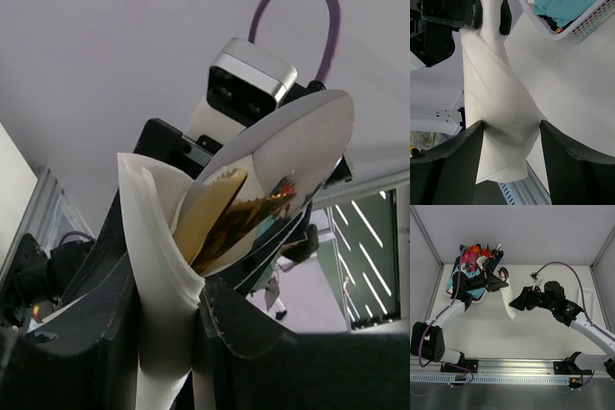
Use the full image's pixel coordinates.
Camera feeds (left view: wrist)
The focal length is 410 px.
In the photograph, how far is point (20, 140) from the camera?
31.33 inches

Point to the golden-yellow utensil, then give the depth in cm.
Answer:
(207, 213), 11.5 cm

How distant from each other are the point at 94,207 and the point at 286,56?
0.506 meters

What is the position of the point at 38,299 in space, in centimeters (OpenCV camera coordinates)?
(-25.7, 14.6, 61.1)

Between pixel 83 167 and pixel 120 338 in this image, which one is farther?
pixel 83 167

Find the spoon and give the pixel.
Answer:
[293,151]

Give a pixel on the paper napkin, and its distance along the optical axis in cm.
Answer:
(152, 266), 9.8 cm

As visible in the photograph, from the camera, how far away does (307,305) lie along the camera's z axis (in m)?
3.911

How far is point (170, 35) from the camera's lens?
28.11 inches

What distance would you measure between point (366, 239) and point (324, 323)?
4.281ft

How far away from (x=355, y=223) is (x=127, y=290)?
16.241 ft

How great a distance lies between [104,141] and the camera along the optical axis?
0.821 meters

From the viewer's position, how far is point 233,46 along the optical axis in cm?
22.5

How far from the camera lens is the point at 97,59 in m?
0.724

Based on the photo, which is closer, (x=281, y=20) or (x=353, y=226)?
(x=281, y=20)

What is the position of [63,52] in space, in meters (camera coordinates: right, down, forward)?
(-0.251, -0.270, 0.708)

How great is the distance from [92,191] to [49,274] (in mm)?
319

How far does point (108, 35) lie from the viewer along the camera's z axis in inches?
27.62

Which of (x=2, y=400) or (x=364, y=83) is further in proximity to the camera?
(x=364, y=83)

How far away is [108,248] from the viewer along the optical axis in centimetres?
22.2
